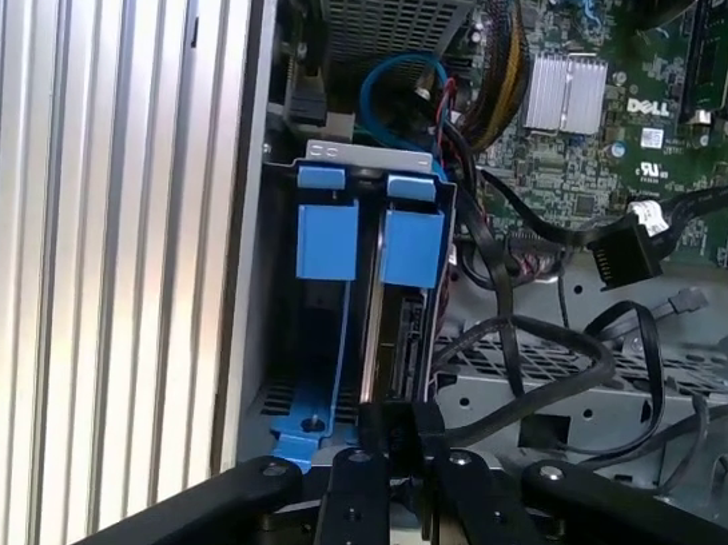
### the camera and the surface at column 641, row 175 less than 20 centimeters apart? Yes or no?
no

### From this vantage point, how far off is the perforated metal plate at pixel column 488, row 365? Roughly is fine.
about 28 centimeters

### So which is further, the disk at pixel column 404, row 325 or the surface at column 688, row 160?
the surface at column 688, row 160

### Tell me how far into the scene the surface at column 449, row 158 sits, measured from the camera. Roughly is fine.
about 25 centimeters

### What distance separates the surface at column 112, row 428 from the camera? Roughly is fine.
about 35 centimeters

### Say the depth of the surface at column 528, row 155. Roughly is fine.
about 32 centimeters

